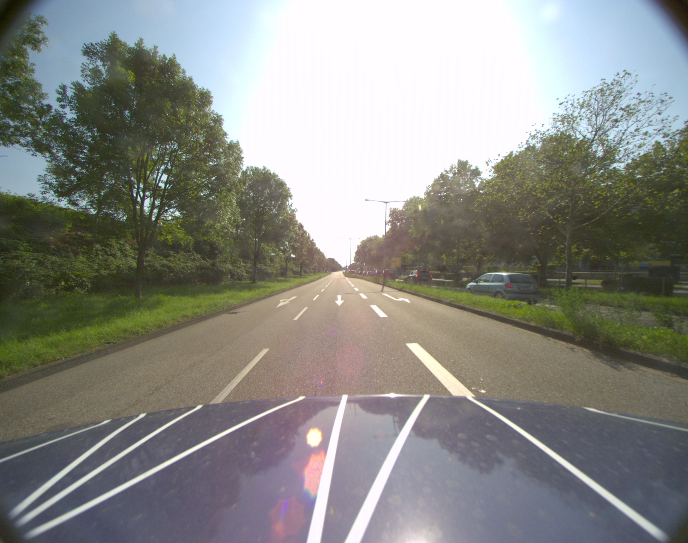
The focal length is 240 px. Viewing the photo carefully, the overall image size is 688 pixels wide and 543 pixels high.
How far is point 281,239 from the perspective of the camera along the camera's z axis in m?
23.1

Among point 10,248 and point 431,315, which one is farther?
point 10,248

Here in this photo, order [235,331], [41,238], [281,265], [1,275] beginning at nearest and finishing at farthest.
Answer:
1. [235,331]
2. [1,275]
3. [41,238]
4. [281,265]

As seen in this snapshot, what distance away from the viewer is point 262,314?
391 inches

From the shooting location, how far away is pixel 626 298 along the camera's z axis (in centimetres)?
1299

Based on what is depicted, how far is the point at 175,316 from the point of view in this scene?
787cm

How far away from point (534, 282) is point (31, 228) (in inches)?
1044

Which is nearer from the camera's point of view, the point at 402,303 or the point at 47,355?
the point at 47,355

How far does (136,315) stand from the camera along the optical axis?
8.24 meters

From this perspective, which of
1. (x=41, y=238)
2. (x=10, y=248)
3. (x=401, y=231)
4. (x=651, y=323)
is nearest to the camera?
(x=651, y=323)

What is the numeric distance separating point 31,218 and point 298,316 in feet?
57.9

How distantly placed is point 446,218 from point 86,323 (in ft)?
106

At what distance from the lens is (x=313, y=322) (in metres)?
8.13

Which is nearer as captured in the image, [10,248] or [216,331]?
[216,331]

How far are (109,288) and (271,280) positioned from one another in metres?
18.2

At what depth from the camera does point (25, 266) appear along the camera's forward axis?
10087mm

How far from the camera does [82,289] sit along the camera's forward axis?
10.9m

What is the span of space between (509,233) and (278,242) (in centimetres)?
2379

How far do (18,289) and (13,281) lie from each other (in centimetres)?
35

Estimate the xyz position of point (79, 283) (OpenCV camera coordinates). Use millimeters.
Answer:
(-11956, 438, 10868)

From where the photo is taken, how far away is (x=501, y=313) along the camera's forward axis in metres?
7.53

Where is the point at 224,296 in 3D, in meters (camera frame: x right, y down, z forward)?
(-6.94, 1.30, 13.87)

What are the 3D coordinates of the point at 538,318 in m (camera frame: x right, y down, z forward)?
(4.56, 1.04, 5.70)
